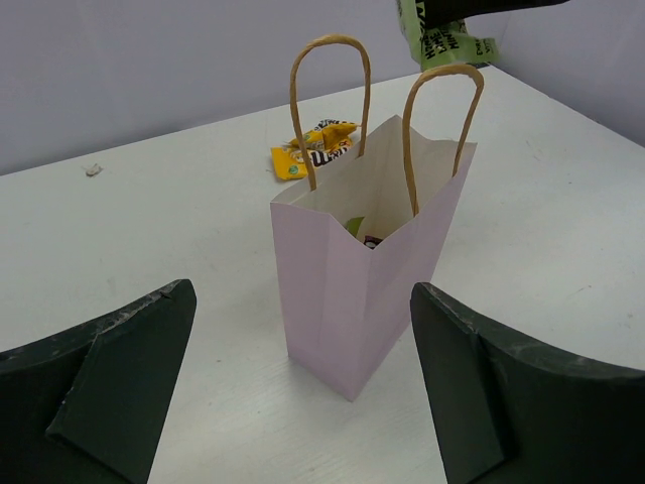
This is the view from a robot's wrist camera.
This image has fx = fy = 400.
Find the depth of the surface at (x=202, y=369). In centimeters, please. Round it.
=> 40
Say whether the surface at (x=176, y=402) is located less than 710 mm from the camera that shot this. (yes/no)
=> Yes.
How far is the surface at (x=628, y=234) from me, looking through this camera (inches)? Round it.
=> 21
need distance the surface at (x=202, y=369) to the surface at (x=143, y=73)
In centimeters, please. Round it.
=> 47
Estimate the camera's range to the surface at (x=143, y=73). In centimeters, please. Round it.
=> 60
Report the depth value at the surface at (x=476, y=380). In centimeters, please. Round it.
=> 9
